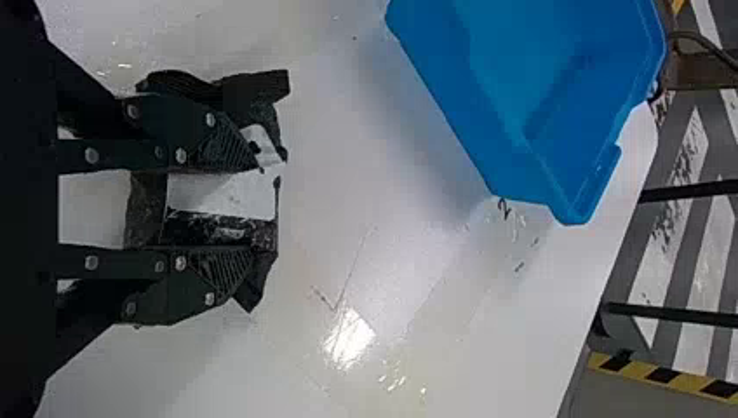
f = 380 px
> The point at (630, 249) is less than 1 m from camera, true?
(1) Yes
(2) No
(2)
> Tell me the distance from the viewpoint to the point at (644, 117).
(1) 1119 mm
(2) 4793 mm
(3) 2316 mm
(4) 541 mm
(4)
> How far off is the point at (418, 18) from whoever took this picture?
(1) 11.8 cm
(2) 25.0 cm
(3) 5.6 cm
(2)
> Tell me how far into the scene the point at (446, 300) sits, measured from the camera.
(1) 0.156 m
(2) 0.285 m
(2)
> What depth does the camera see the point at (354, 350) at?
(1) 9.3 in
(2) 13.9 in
(1)
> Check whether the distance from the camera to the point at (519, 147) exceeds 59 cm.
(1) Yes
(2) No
(2)
